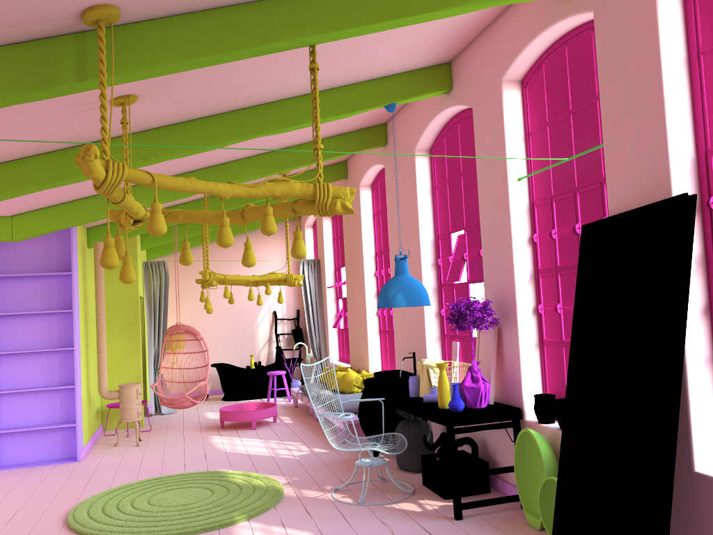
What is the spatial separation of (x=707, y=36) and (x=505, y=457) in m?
3.61

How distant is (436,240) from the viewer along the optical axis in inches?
284

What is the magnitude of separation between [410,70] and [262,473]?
4443 mm

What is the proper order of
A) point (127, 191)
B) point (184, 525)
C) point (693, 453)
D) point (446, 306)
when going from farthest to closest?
point (446, 306)
point (184, 525)
point (127, 191)
point (693, 453)

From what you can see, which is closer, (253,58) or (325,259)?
(253,58)

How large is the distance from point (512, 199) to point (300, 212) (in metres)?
2.17

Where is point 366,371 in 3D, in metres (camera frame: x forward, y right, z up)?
(9.46, 0.15, -1.49)

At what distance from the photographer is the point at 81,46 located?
11.0 ft

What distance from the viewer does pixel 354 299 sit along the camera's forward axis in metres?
9.99

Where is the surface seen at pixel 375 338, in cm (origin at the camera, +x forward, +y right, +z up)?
(939, 29, -98)

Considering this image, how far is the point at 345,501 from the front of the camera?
5440 mm

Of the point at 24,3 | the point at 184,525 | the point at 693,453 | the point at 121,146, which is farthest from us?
the point at 121,146

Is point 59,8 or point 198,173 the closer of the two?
point 59,8

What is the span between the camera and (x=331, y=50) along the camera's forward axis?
484cm

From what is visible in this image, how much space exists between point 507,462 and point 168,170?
4.75 m

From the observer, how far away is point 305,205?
3.84 meters

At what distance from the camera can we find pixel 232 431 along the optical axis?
9067mm

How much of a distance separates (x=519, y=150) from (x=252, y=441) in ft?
17.3

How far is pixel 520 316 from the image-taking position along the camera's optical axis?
5.18 m

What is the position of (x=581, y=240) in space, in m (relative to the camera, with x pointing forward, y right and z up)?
(4.26, 1.55, 0.23)

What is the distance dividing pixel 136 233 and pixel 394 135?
411cm

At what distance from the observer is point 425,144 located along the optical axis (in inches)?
283

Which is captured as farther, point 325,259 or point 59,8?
point 325,259
